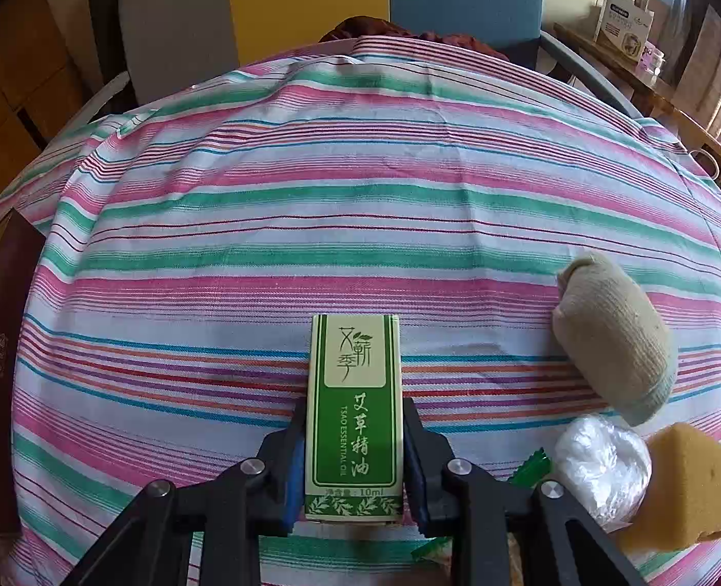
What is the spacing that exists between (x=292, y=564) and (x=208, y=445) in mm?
61

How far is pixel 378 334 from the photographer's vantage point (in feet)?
0.346

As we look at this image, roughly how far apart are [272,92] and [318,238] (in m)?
0.170

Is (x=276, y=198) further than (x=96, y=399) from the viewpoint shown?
Yes

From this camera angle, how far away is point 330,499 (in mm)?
79

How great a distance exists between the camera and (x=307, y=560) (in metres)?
0.088

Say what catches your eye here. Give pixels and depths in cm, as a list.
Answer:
- green oil carton (355,416): 9.2 cm

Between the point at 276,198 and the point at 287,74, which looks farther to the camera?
the point at 287,74

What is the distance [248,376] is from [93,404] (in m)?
0.097

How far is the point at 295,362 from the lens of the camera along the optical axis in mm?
129

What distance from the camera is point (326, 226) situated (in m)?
0.163

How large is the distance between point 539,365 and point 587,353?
0.085 feet

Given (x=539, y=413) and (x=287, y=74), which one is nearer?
(x=539, y=413)

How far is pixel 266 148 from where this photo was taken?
7.87 inches

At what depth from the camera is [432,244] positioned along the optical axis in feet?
0.514

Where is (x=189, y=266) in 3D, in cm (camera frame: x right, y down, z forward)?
(-9.3, -1.6, 15.4)

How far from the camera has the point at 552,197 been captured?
175mm

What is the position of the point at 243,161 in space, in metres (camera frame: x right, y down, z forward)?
(-0.079, -0.092, 0.194)
